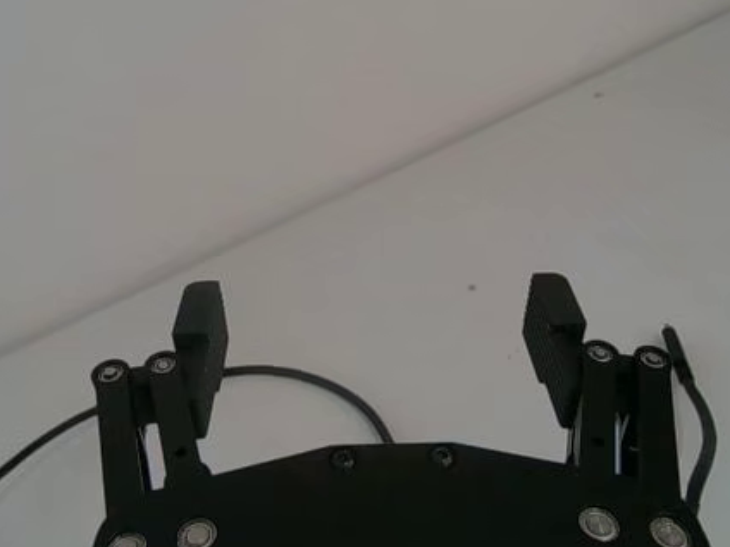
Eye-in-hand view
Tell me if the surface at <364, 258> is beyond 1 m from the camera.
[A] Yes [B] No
B
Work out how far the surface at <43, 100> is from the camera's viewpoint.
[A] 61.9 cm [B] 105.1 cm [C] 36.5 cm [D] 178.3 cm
C
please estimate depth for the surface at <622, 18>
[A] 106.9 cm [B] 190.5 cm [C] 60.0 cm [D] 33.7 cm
C
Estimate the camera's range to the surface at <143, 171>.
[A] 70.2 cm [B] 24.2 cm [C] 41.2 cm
C
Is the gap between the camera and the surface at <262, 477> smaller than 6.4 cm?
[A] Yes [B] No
B
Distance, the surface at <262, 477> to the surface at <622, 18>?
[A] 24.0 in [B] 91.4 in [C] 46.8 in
A
